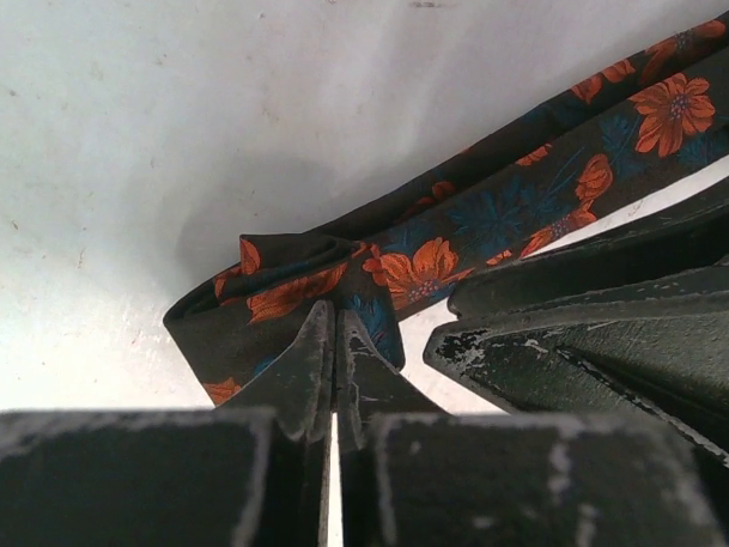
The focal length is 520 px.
Query: Please find the distance between the flowered fabric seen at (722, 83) and the gripper's fingertips. [centimeters]
Result: 19.9
